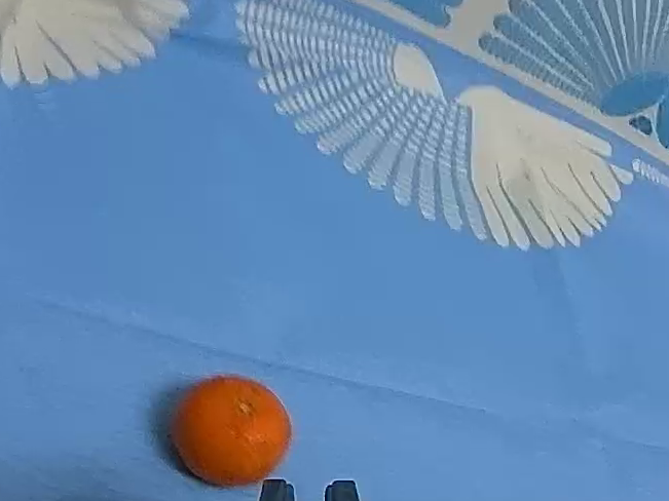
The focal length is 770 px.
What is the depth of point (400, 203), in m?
0.383
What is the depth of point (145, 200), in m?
0.317
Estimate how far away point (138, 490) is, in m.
0.233
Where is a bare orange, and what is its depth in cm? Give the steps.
Location: (232, 430)
Endpoints: (171, 431), (290, 431)
Apparent size = 290 − 171 = 119 px
True size ≈ 3.8 cm
Distance from the camera = focal length × true size ÷ apparent size = 770 × 3.8 ÷ 119 = 24.6 cm
